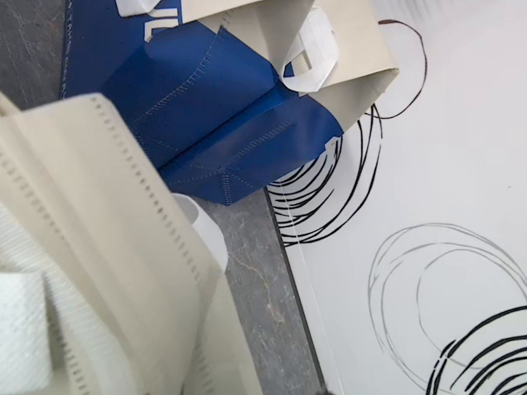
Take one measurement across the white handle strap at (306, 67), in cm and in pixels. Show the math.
True size ~ 6.3 cm
Opposite edges: (294, 91), (330, 24)
Size in the image = sqrt((330 - 294)**2 + (91 - 24)**2) = 76 px
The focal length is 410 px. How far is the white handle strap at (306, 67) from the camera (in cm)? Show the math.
Distance = focal length * true size / size in the image = 410 * 6.3 / 76 = 34.0 cm
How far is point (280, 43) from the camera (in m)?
0.31
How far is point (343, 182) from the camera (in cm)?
58.6
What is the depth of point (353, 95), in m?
0.36
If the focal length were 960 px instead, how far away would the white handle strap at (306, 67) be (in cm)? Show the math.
Distance = focal length * true size / size in the image = 960 * 6.3 / 76 = 79.6 cm
